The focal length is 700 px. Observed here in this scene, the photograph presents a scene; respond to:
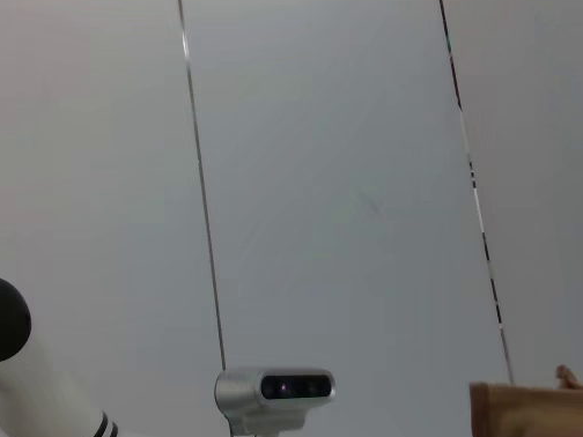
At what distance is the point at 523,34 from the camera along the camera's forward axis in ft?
2.779

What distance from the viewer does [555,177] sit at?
81.8 cm

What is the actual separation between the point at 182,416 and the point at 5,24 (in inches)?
19.46

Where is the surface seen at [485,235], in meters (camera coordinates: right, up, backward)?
(0.264, -0.023, -0.945)

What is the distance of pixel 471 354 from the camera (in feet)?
3.062

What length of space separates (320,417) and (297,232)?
230mm

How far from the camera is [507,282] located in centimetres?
91.4

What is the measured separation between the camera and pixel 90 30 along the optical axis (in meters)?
0.847

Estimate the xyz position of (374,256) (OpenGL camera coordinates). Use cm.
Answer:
(10.9, -4.9, -91.6)

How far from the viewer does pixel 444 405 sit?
3.004 feet

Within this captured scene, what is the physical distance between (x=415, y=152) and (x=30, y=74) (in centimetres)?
49.2

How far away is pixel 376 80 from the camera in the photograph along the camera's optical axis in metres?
0.948

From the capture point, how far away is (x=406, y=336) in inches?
35.96

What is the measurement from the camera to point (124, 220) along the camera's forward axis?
2.731 ft

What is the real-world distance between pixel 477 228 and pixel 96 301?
1.661 feet

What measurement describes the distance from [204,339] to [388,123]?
1.229 feet

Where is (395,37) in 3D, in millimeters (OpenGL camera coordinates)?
(143, 251, -963)

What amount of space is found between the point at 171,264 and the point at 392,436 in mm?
354
